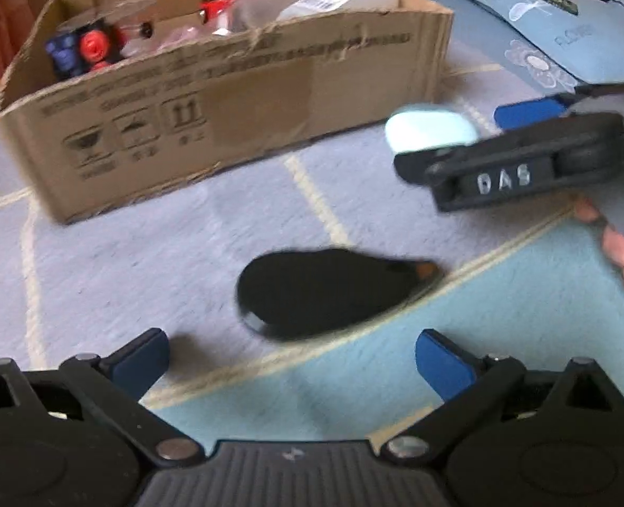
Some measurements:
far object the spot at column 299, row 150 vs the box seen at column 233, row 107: spot at column 299, row 150
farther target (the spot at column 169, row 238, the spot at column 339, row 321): spot at column 169, row 238
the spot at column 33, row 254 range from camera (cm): 16.6
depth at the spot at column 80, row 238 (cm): 17.5
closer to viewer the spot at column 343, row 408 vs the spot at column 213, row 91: spot at column 343, row 408
